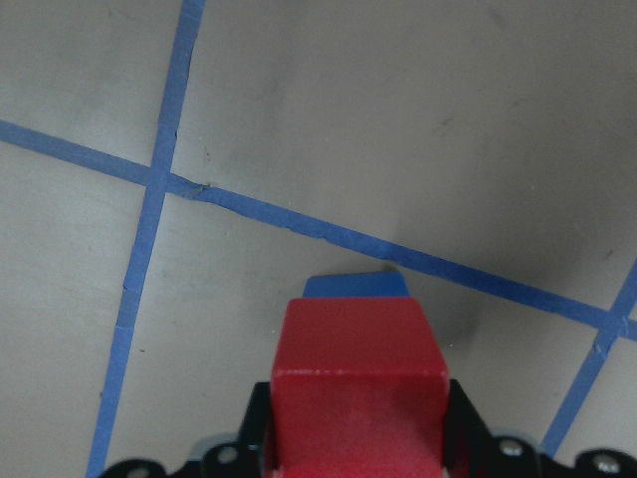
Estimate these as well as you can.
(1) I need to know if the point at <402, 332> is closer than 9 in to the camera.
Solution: yes
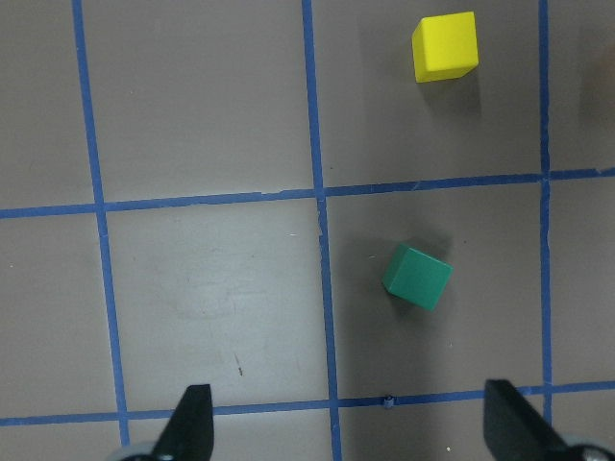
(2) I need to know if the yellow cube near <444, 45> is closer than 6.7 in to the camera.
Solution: no
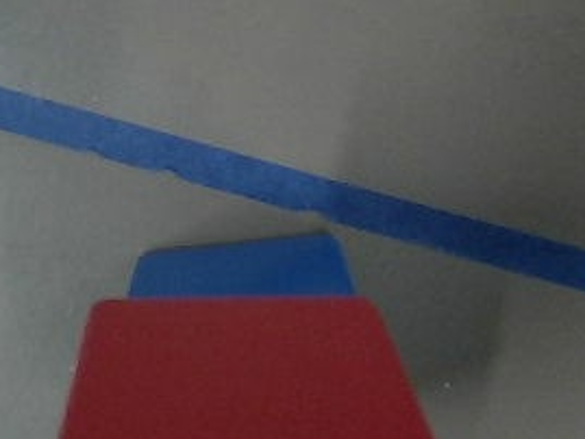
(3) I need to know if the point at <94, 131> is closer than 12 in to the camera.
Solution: yes
